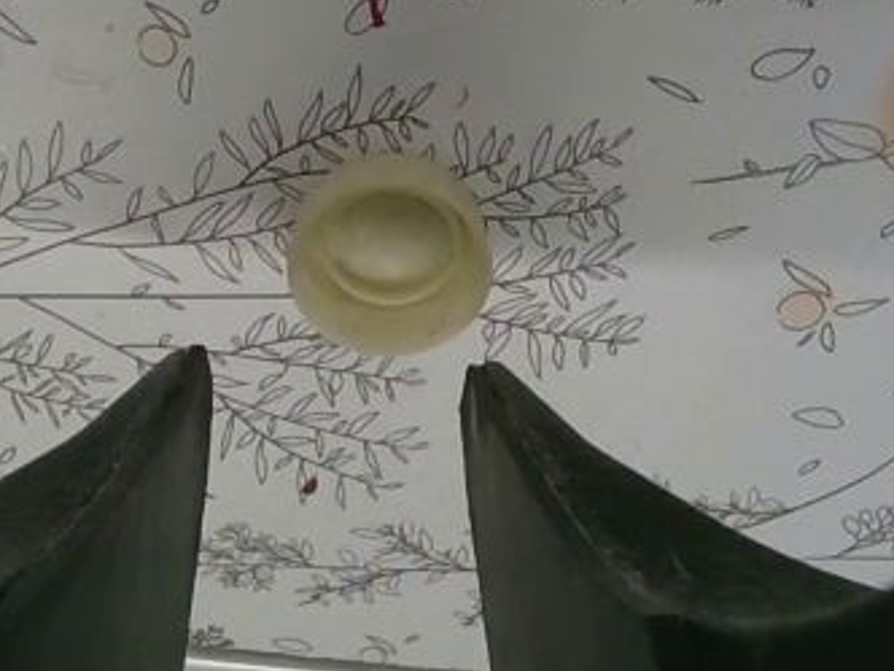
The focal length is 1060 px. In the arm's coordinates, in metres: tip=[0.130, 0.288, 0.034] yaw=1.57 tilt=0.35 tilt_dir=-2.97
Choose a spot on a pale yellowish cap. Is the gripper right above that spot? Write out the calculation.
Pale yellowish cap: at (389, 251)
Going straight down, the gripper lands at: (345, 296)
Error right in the image ~ 0.007 m
Error up in the image ~ 0.008 m
Image right, in the arm's axes = (cos(yaw), sin(yaw)) = (cos(1.57), sin(1.57)) = (0.001, 1.000)
Image up, in the arm's axes = (-sin(yaw), cos(yaw)) = (-1.000, 0.001)
Move = error right * image right + error up * image up = 0.007 * (0.001, 1.000) + 0.008 * (-1.000, 0.001) = (-0.008, 0.007) m
Goal = tip + move = (0.130, 0.288) + (-0.008, 0.007) = (0.122, 0.295) m
Distance to move = sqrt((-0.008)**2 + 0.007**2) = 0.011 m
Lined up (within 0.02 m)? 0.011 < 0.02, so yes
